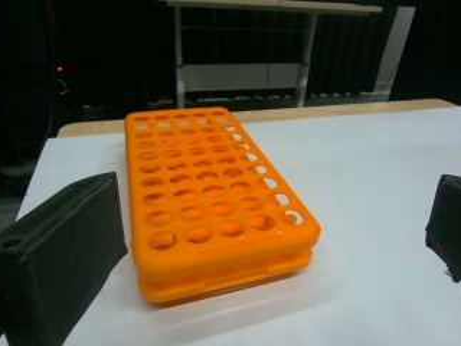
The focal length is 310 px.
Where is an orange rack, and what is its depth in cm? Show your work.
Pixel: (226, 229)
Endpoints: (130, 208), (296, 196)
Size in the image = √((296 − 130)² + (208 − 196)²) = 166 px
True size ≈ 12.5 cm
Depth = focal length × true size ÷ size in the image = 310 × 12.5 ÷ 166 = 23.3 cm
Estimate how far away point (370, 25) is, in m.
2.356
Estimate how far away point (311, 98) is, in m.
2.509
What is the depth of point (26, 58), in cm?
114.8
